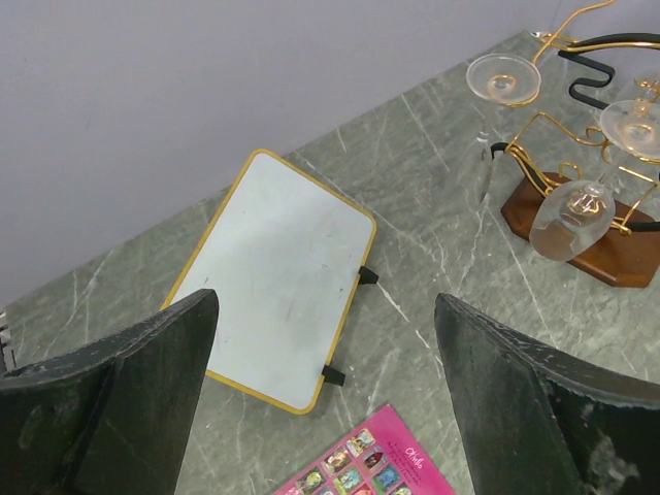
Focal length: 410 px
Check whether the booklet @ (378, 459) sits less than 270 millimetres away from the jaw tips.
A: Yes
B: No
-> B
